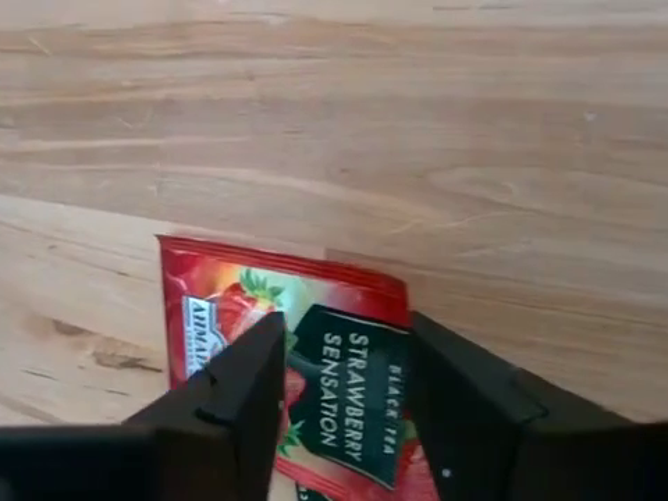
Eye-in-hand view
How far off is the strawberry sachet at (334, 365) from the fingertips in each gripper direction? Move the gripper 0.4 cm left, 0.7 cm down and 0.5 cm back.
